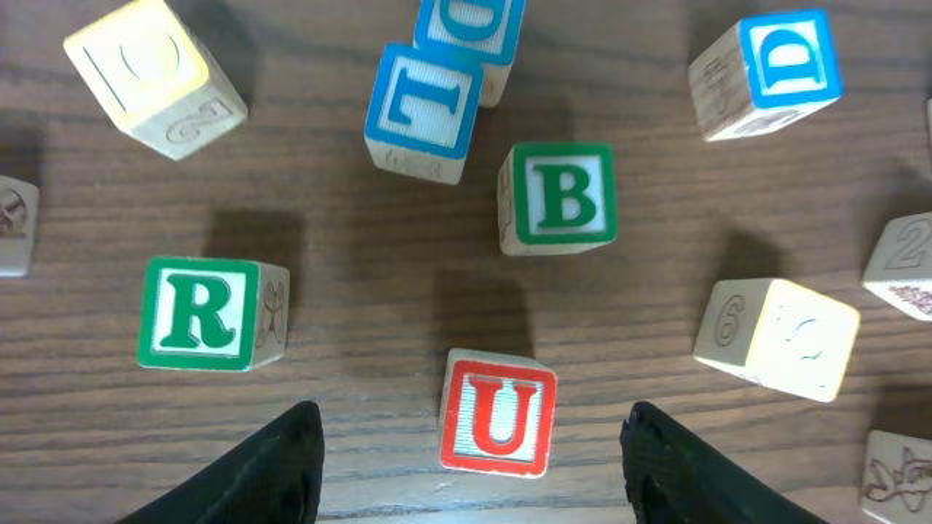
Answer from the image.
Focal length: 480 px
For the yellow-topped cube @ [156, 80] versus the green-topped cube @ [214, 300] in the camera frame, the vertical direction is up.
For the yellow-topped cube @ [156, 80] to line up with the gripper, a person would need to move it in this view to the right.
From the camera's view, the green-topped cube @ [214, 300] is located, with respect to the hand, on the left.
